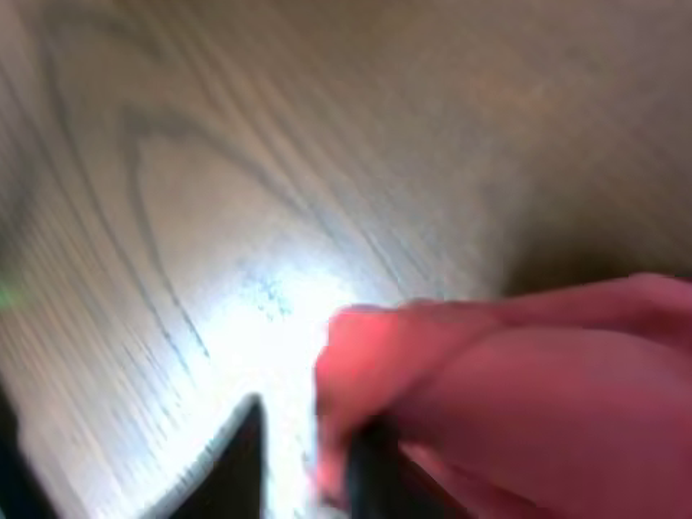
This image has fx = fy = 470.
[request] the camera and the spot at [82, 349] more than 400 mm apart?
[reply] no
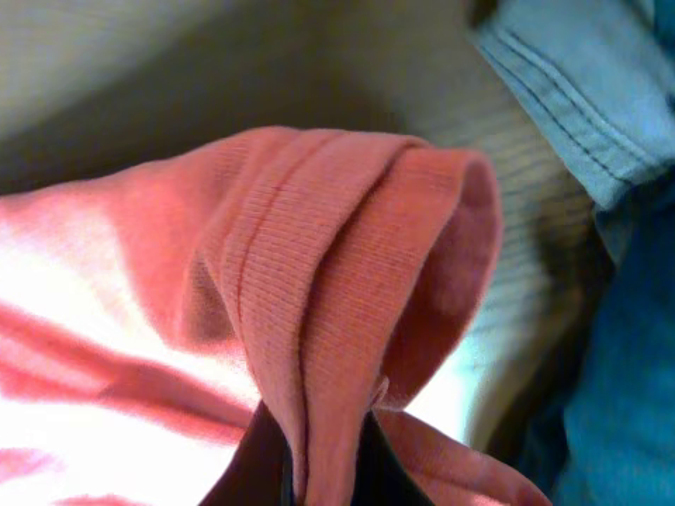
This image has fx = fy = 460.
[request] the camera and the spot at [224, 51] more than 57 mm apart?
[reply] yes
